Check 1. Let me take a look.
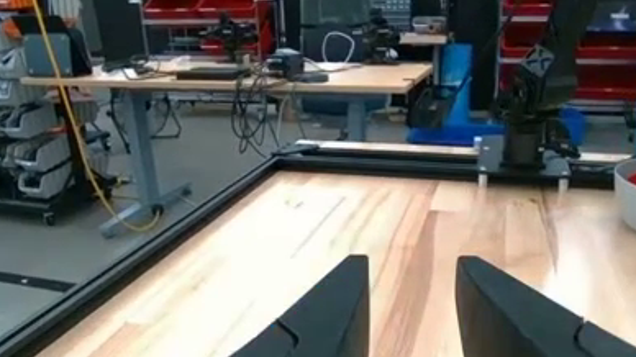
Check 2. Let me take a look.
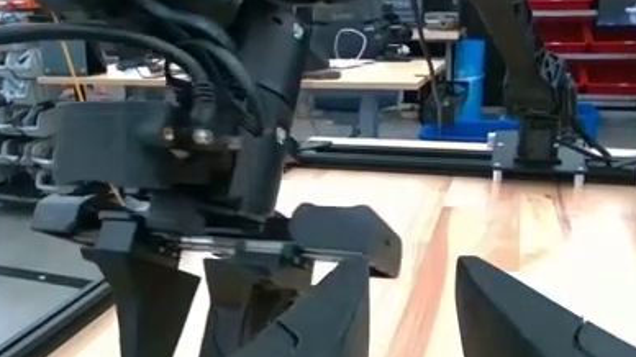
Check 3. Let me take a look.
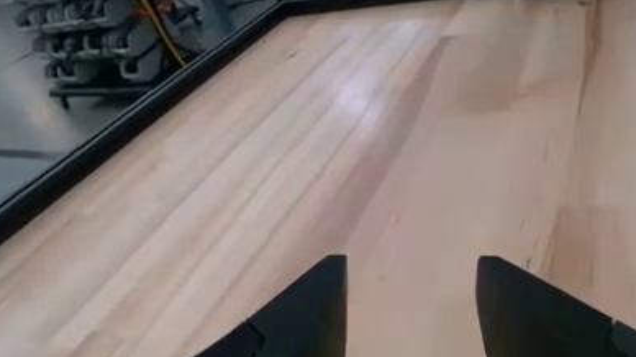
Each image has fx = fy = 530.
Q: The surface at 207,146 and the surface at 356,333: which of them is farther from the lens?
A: The surface at 207,146.
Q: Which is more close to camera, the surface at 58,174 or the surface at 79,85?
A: The surface at 58,174.
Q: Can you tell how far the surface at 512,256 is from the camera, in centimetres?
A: 26 cm.
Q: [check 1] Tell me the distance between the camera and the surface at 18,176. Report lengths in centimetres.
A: 347 cm.
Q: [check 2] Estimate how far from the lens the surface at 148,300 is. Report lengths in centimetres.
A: 24 cm.
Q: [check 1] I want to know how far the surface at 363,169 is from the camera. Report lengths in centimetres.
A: 84 cm.
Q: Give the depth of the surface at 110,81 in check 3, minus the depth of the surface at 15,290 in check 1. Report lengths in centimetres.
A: 118 cm.
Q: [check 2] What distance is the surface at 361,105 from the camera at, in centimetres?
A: 270 cm.
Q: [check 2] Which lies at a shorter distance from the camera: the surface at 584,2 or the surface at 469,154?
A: The surface at 469,154.
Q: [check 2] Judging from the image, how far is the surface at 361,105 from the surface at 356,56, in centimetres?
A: 29 cm.
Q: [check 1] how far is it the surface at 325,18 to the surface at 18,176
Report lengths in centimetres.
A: 215 cm.
